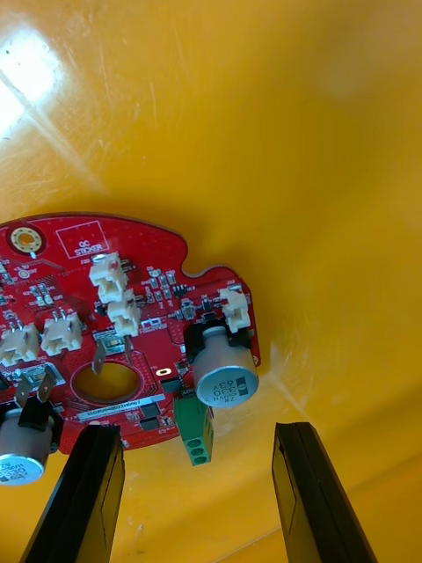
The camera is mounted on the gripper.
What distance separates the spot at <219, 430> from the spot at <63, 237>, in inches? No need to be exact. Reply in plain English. The 3D distance between the spot at <219, 430> and the spot at <63, 237> comes to 4 inches.
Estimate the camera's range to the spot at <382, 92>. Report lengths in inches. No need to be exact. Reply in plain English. The picture puts the spot at <382, 92> at a depth of 3 inches.
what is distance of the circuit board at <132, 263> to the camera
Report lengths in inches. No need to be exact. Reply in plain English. Relative to the camera, the circuit board at <132, 263> sits at a depth of 3 inches.
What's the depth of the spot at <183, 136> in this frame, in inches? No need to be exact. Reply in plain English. Seen from the camera, the spot at <183, 136> lies at a depth of 3 inches.
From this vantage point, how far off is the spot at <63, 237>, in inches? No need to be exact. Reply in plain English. From the viewpoint of this photo, the spot at <63, 237> is 3 inches away.
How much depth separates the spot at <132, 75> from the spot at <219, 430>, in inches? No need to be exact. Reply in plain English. Depth-wise, the spot at <219, 430> exceeds the spot at <132, 75> by 2 inches.
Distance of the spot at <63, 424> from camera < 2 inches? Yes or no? No
